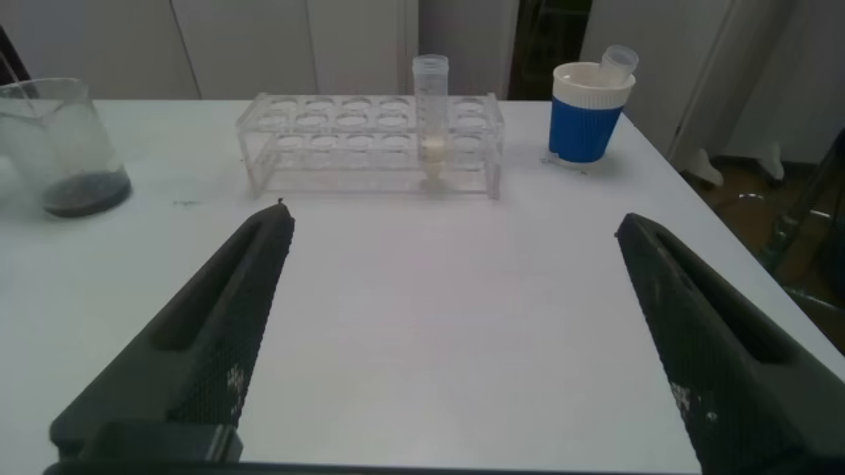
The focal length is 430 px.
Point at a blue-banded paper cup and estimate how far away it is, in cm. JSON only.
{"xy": [585, 104], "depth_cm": 40.7}
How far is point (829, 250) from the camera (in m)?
1.245
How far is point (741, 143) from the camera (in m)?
1.761
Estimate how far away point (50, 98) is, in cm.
37.3
